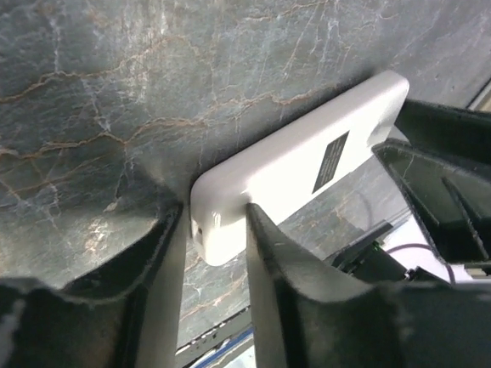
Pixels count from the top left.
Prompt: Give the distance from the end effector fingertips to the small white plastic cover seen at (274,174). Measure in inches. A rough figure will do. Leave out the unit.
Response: 1

